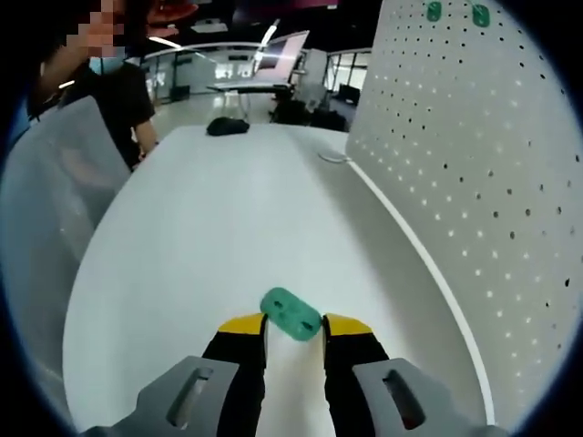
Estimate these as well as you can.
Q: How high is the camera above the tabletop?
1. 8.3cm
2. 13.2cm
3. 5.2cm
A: 2
